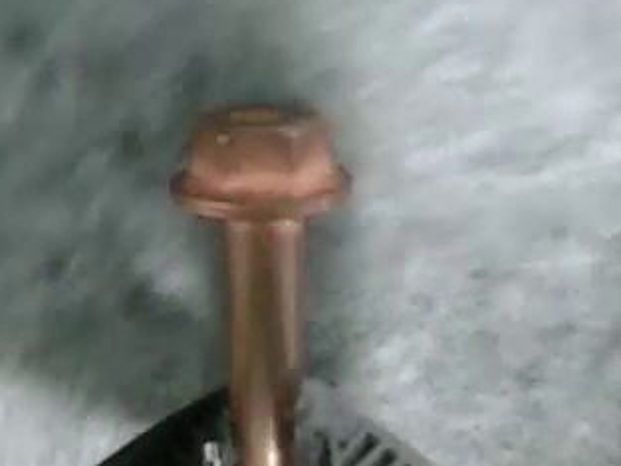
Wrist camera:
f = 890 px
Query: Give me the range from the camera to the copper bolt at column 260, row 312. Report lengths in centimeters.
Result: 10.7 cm.
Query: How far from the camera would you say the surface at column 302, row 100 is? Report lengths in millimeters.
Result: 112 mm.
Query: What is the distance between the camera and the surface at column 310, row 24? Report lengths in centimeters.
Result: 11.0 cm.
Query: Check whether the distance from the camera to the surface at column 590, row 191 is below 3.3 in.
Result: No.
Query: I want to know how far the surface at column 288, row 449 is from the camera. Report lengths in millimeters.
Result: 113 mm.
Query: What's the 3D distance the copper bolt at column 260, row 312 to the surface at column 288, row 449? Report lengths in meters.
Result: 0.019 m.
